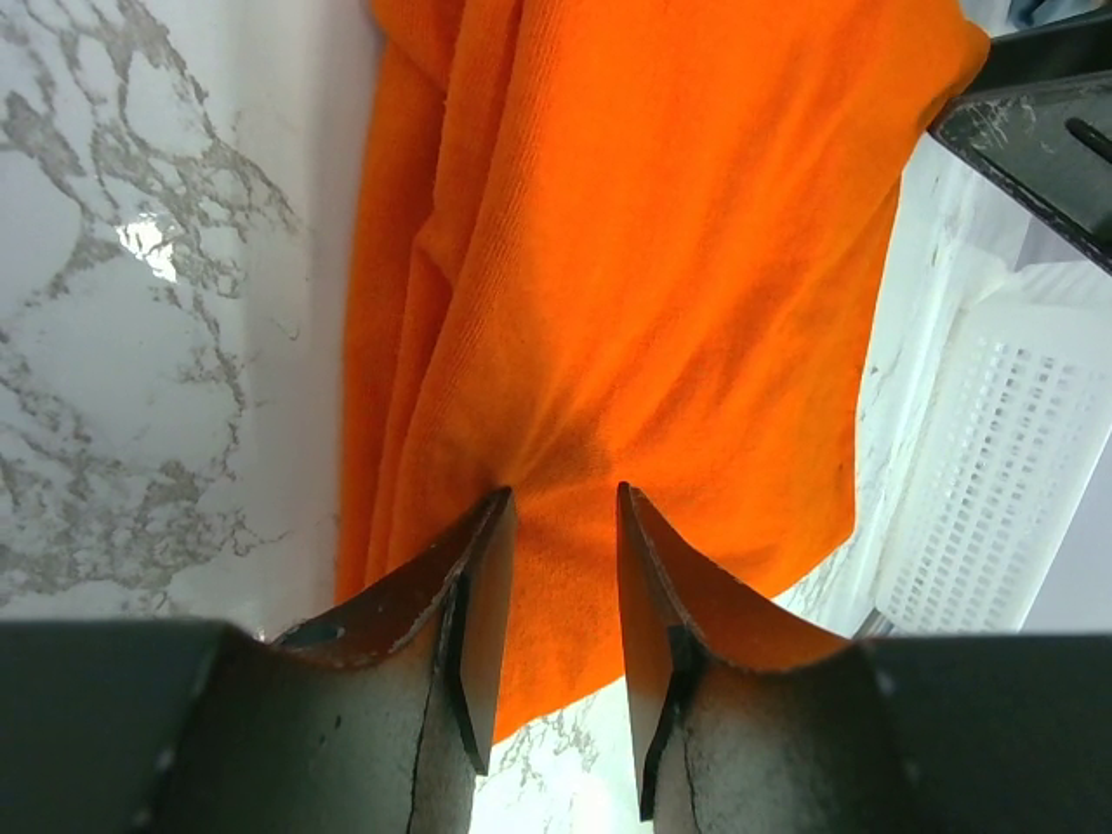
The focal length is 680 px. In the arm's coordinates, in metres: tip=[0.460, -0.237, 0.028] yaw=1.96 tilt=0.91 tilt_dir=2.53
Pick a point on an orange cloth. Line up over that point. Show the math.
Orange cloth: pixel (661, 245)
Going straight down, the gripper lands at: (535, 494)
Gap right in the picture ≈ 0.038 m
Gap up in the picture ≈ 0.050 m
Picture right, in the arm's axes = (cos(yaw), sin(yaw)) = (cos(1.96), sin(1.96)) = (-0.379, 0.925)
Picture up, in the arm's axes = (-sin(yaw), cos(yaw)) = (-0.925, -0.379)
Move = gap right × picture right + gap up × picture up = 0.038 × (-0.379, 0.925) + 0.050 × (-0.925, -0.379) = (-0.061, 0.016) m
Goal = tip + move = (0.460, -0.237) + (-0.061, 0.016) = (0.399, -0.221) m
Distance to move = √((-0.061)² + 0.016²) = 0.063 m
Already lined up (within 0.02 m)? 0.063 ≥ 0.02, so no
